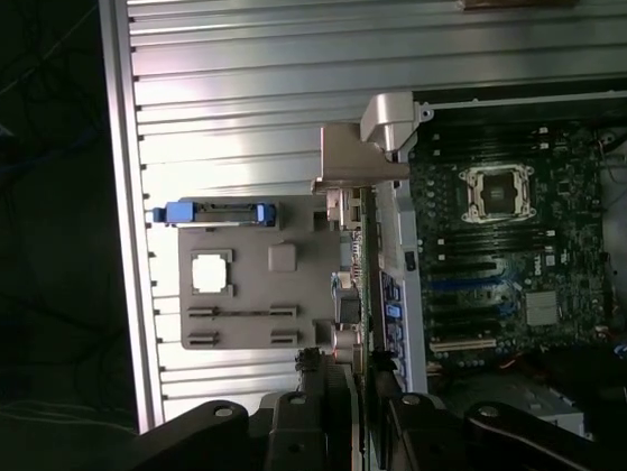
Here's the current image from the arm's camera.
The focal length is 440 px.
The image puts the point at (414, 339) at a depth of forty-four centimetres.
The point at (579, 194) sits fifty-nine centimetres from the camera.
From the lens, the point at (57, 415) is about one hundred forty-seven centimetres away.
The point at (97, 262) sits one hundred forty-four centimetres from the camera.
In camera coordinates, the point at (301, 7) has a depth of sixty centimetres.
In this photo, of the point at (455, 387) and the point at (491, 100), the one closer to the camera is the point at (491, 100).
